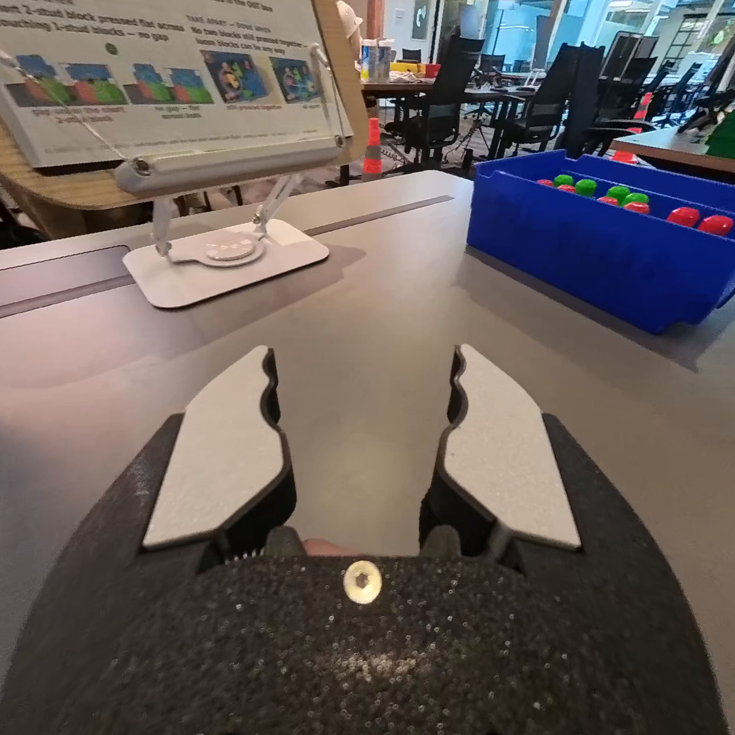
Prompt: How much farther from the camera is the spot at (x=256, y=187) than the spot at (x=374, y=355)?
Response: 261.6 cm

Prompt: How much farther from the camera is the spot at (x=445, y=98) than the spot at (x=653, y=310)?
Response: 214.0 cm

Prompt: How much farther from the camera is the spot at (x=703, y=333) than the spot at (x=175, y=428)?
Response: 24.9 cm

